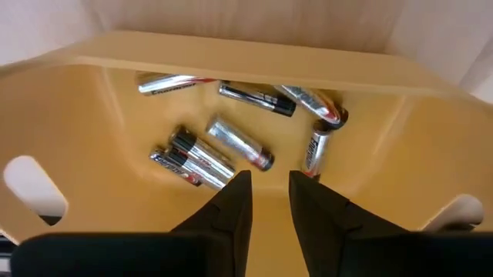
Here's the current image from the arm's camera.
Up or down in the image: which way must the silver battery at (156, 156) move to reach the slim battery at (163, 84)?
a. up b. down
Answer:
a. up
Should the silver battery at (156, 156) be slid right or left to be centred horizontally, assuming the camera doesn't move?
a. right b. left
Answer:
a. right
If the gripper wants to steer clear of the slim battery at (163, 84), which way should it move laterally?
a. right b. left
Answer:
a. right
